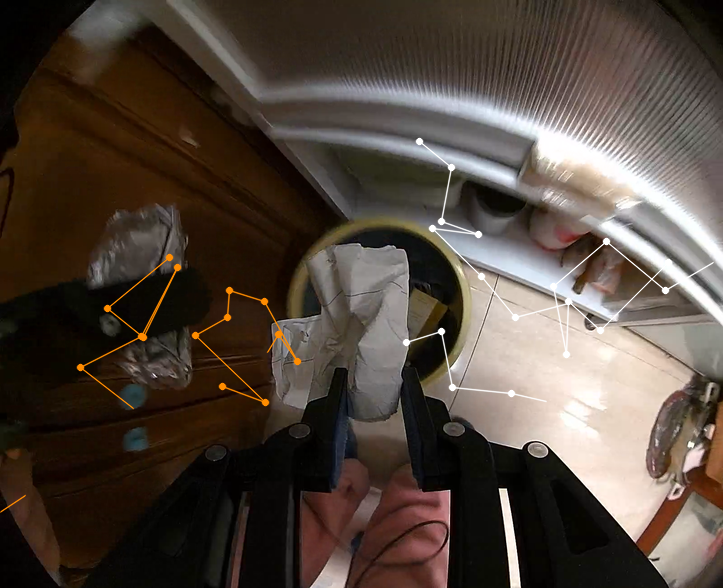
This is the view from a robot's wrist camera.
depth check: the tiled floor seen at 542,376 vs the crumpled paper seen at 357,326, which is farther the tiled floor
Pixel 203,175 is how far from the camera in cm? about 26.1 cm
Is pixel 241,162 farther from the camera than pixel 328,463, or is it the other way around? pixel 241,162
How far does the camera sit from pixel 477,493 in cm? about 5.0 cm
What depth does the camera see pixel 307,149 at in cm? about 33.9 cm
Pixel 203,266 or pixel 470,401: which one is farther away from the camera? pixel 470,401
